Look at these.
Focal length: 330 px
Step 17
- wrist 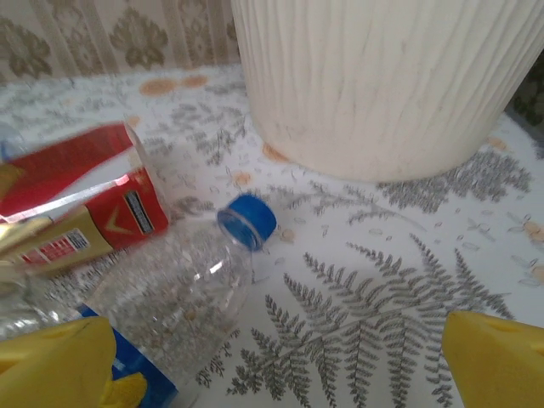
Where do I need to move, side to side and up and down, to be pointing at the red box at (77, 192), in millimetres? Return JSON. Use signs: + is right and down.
{"right_mm": -103, "down_mm": -5}
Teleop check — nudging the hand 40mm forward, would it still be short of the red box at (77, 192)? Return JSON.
{"answer": true}
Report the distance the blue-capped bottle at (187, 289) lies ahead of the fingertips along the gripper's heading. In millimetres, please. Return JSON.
{"answer_mm": 78}
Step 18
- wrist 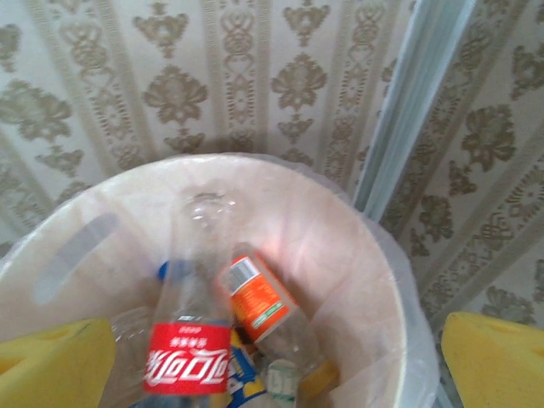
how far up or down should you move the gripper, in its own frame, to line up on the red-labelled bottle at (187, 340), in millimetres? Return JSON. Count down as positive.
{"down_mm": 115}
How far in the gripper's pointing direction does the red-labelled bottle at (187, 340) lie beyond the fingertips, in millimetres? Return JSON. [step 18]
{"answer_mm": 102}
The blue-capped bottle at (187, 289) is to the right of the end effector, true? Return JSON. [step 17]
{"answer": false}
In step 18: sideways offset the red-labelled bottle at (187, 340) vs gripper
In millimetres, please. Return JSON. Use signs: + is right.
{"right_mm": -62}
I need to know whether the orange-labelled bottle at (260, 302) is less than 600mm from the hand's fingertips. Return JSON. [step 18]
{"answer": true}
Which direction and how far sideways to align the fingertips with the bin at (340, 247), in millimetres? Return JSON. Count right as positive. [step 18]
{"right_mm": 56}
